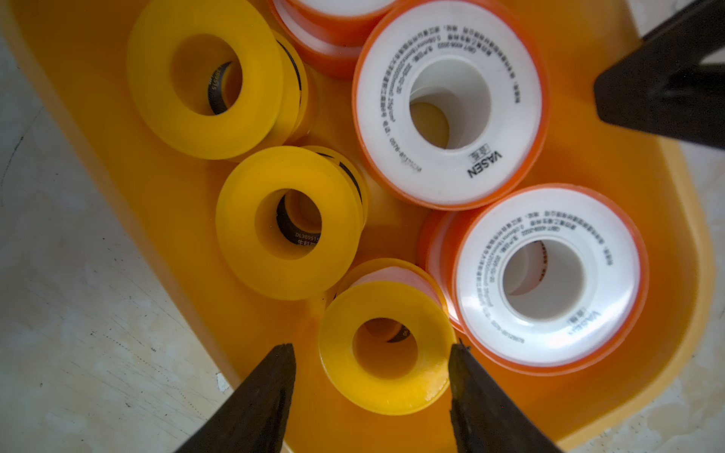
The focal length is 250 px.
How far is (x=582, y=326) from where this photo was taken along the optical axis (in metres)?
0.097

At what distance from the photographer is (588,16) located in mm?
83

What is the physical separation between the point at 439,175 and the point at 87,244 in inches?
7.74

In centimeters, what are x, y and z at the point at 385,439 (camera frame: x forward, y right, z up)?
(10.9, 0.9, -8.9)

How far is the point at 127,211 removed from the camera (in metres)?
0.081

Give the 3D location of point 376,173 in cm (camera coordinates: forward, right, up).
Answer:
(9.0, 0.4, 1.5)

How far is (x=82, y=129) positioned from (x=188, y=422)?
173 mm

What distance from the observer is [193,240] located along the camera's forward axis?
0.319ft

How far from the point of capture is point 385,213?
14.0 centimetres

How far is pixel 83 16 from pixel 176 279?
9.3cm

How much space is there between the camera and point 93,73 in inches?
3.44

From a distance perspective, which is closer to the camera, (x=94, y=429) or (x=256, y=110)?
(x=256, y=110)

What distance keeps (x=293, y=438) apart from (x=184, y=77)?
0.136 m

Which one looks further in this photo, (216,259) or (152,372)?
(152,372)

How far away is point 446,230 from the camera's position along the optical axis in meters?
0.113

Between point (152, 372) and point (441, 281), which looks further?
point (152, 372)

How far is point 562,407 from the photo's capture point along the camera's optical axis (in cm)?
10.0
